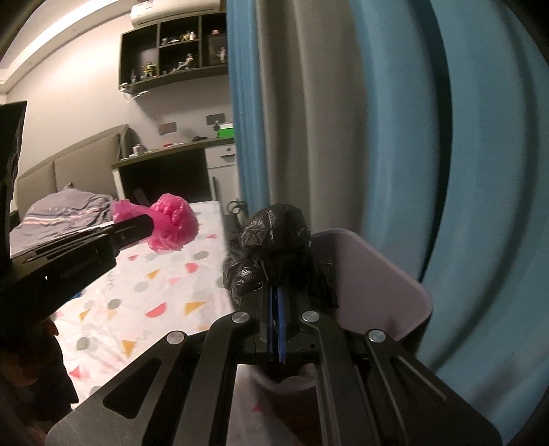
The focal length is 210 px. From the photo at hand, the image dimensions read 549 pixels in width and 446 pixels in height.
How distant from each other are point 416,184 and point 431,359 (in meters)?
0.22

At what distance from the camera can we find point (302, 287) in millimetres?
118

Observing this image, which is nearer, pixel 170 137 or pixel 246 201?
pixel 246 201

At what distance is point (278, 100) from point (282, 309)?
1.363ft

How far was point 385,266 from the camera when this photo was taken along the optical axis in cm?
26.9

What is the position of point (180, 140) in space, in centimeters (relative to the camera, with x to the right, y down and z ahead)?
(-84.7, -76.2, 168.4)

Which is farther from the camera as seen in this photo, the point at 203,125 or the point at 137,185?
the point at 203,125

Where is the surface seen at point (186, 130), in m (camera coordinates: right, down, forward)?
(-0.790, -0.848, 1.664)

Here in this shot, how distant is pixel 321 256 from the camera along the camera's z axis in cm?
37.6

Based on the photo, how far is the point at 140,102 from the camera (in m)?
1.39

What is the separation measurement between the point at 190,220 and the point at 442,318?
285 millimetres

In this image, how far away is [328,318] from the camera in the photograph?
3.04 inches

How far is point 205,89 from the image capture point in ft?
5.05

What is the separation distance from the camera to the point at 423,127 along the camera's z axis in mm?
172

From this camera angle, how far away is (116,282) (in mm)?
314

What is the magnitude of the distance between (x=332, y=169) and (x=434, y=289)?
0.833 ft

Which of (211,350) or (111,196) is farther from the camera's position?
(111,196)

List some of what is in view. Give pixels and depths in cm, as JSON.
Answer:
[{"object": "black bag", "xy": [278, 240], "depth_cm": 11.3}]
